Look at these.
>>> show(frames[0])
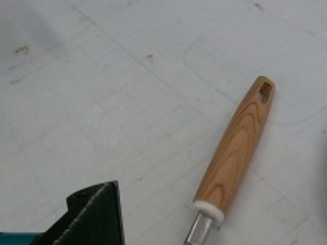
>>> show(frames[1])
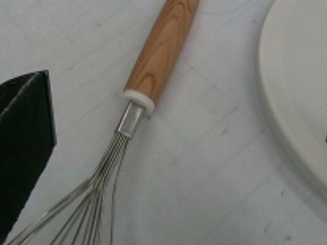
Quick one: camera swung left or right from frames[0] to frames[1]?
right
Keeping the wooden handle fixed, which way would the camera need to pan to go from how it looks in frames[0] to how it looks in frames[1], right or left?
right
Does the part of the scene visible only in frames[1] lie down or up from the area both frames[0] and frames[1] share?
down
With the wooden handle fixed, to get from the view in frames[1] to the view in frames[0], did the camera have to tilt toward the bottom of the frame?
no
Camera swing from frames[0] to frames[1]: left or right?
right
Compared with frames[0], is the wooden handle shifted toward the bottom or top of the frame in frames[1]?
top
